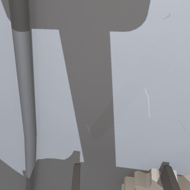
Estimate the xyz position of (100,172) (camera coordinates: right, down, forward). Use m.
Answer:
(0.003, 0.048, 0.141)

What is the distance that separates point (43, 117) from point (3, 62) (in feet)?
0.11

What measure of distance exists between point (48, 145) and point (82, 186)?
1.92 inches

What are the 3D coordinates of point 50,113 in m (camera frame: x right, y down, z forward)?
(-0.021, 0.009, 0.110)

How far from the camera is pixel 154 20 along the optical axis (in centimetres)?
7.2

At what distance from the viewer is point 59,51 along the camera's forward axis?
0.09 meters

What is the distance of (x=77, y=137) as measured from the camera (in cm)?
12.0

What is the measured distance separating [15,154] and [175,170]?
9.4cm

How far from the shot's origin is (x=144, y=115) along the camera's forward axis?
10.1cm

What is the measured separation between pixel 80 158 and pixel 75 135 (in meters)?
0.02

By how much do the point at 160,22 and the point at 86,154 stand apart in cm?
8.5

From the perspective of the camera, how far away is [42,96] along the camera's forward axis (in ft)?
0.34

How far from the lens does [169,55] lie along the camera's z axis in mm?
80

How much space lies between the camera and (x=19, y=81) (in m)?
0.09

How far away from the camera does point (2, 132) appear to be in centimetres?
12.7

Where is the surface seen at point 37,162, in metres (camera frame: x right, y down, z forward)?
(-0.036, 0.043, 0.145)

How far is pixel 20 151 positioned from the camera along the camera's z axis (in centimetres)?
13.8
